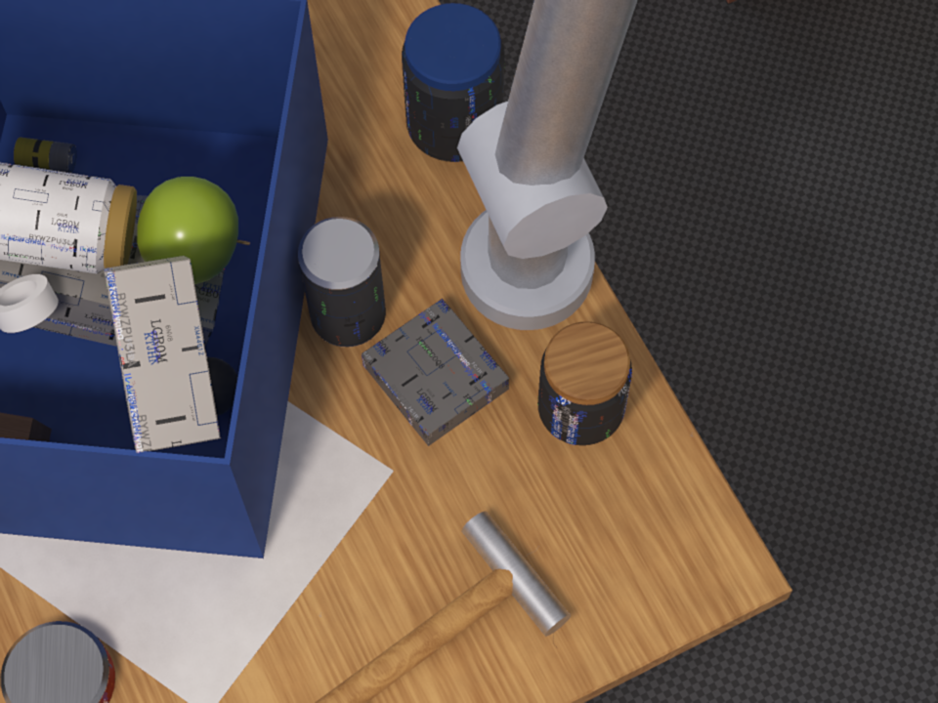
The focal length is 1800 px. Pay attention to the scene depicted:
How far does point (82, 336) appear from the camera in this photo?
146.9 centimetres

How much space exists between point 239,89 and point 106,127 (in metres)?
0.15

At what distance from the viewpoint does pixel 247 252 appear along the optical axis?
1.59 metres

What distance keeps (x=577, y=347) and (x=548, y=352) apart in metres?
0.02

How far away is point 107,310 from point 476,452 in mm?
327

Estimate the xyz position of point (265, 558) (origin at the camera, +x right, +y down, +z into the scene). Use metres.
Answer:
(-0.167, 0.169, 1.477)

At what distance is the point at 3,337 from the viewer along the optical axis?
155.6cm

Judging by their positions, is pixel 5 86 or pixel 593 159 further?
pixel 593 159

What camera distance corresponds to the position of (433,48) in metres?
1.52

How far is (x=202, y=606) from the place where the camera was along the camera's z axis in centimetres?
146.0

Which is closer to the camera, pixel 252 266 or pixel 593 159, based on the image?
pixel 252 266

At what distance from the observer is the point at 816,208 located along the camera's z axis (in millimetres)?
2343

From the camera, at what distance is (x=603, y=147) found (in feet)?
7.82

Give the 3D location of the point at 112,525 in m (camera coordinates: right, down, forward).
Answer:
(-0.284, 0.139, 1.436)

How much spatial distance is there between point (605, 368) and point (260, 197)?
0.38 metres

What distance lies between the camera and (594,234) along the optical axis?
7.643 ft

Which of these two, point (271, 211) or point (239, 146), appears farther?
point (239, 146)
